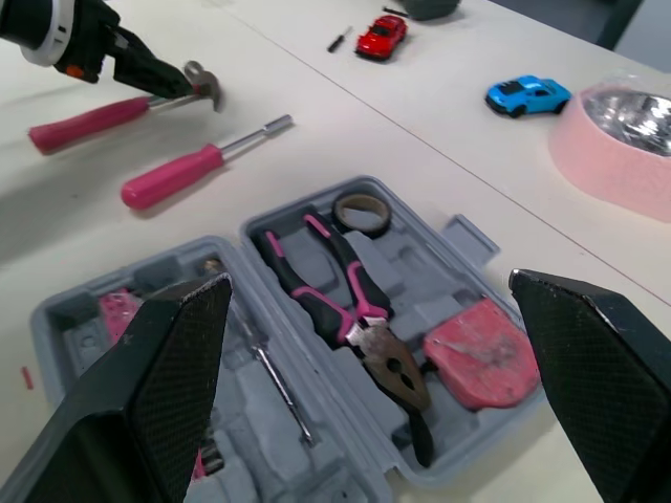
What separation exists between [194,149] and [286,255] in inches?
6.31

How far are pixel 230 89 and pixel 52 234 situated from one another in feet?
0.76

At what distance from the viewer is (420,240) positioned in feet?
0.97

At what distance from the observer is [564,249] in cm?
31.4

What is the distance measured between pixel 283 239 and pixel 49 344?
0.15 metres

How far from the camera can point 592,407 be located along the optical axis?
71mm

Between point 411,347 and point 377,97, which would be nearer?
point 411,347

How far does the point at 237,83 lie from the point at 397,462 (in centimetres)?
40.1

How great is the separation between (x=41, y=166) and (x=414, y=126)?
0.34 m

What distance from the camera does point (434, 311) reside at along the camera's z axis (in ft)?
0.84

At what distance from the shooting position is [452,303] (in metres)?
0.26

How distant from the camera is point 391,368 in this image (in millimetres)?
233

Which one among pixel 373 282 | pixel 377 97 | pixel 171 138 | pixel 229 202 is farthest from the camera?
pixel 377 97

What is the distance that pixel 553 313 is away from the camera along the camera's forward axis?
0.269 feet

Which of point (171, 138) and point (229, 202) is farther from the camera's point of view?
point (171, 138)

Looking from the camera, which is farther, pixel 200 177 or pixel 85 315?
pixel 200 177

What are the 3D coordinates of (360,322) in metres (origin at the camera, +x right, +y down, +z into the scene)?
(0.016, 0.041, 0.248)

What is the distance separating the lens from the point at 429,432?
209 mm

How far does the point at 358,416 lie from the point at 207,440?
76mm

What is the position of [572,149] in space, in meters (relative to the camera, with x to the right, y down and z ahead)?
(0.215, -0.094, 0.365)

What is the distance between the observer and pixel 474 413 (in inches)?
8.58

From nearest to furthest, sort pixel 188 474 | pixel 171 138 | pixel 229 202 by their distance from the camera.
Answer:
1. pixel 188 474
2. pixel 229 202
3. pixel 171 138

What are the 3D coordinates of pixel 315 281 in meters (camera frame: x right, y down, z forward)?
(-0.012, 0.018, 0.268)
